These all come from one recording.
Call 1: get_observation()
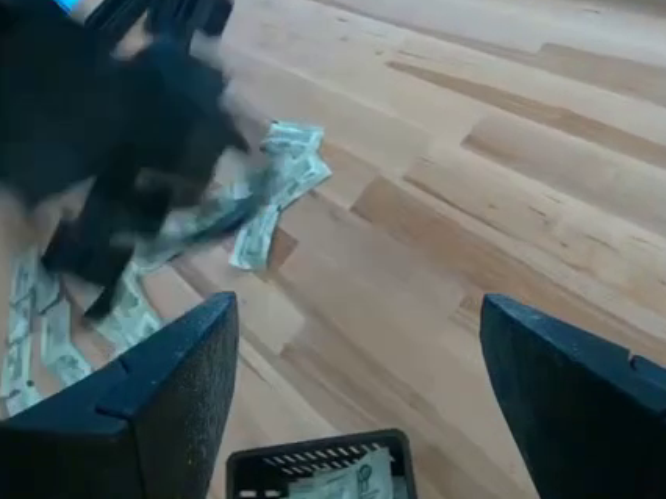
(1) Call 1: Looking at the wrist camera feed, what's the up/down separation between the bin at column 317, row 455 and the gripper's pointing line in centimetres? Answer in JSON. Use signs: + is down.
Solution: {"down_cm": 17.7}
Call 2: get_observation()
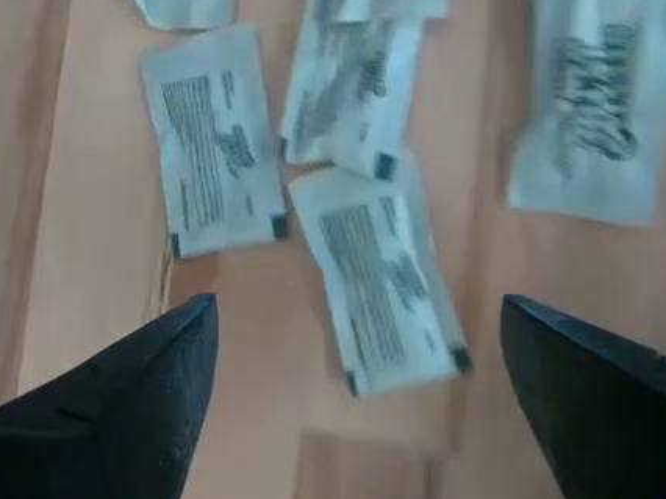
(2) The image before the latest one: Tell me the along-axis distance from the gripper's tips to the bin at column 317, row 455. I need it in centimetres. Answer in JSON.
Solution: {"answer_cm": 13.6}
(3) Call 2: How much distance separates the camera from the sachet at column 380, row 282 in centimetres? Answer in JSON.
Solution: {"answer_cm": 13.9}
